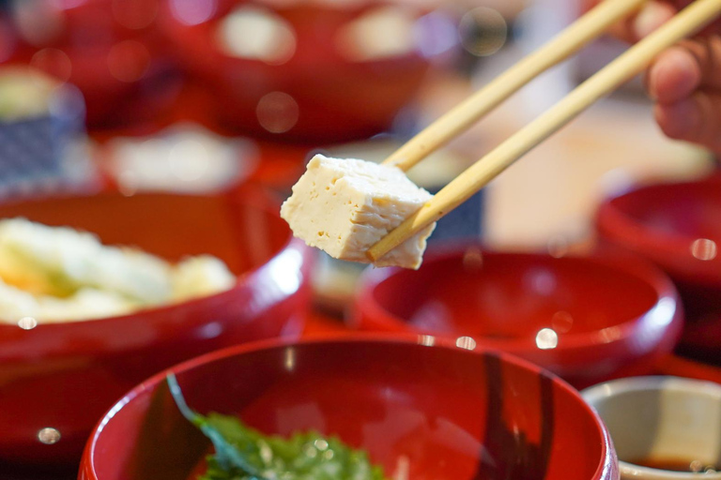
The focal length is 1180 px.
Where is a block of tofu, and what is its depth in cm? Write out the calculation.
Position in the image: (356, 209)
Edges: (292, 194), (431, 230)
Size in pixels = sqrt((431 - 292)**2 + (230 - 194)**2) = 144 px
Physical size ~ 3.9 cm
Distance = focal length * physical size / size in pixels = 1180 * 3.9 / 144 = 32.0 cm
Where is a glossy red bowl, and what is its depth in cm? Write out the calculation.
Position in the image: (531, 309)
Edges: (360, 290), (681, 323)
Size in pixels = sqrt((681 - 360)**2 + (323 - 290)**2) = 323 px
Physical size ~ 11.9 cm
Distance = focal length * physical size / size in pixels = 1180 * 11.9 / 323 = 43.5 cm
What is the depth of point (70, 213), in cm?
44.7
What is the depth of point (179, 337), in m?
0.351
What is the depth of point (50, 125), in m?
0.628
